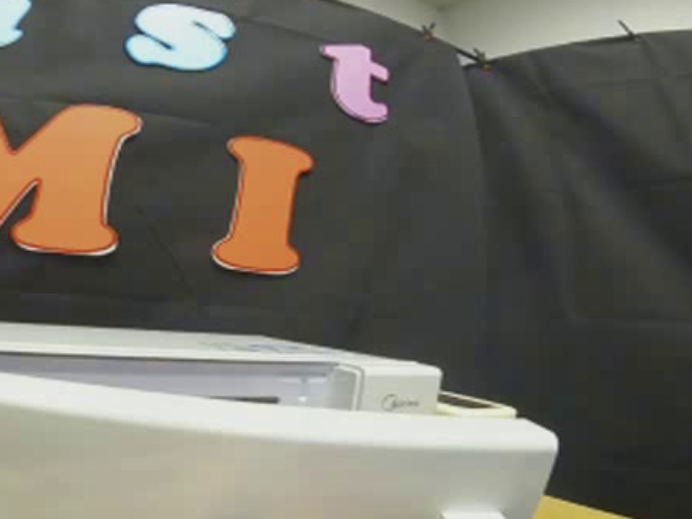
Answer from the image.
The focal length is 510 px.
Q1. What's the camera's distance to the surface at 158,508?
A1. approx. 4.8 inches

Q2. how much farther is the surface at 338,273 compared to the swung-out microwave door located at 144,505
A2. approx. 27.2 inches

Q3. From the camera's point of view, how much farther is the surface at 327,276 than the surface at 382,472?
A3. approx. 26.2 inches

